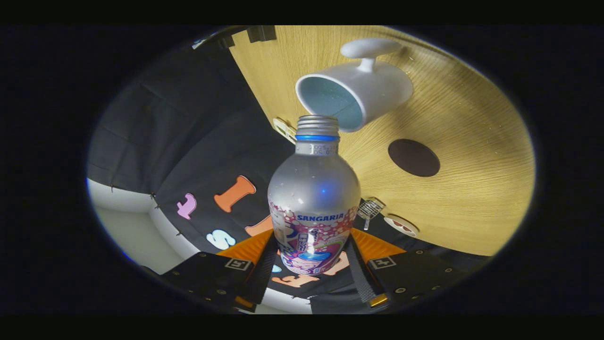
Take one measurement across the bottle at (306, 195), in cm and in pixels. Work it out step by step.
Physical span ≈ 5.6 cm
Opposite edges: (267, 195), (359, 195)
Span in pixels = 359 - 267 = 92 px
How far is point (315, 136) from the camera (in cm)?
8.3
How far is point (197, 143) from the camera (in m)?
0.674
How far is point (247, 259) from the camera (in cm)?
8.1
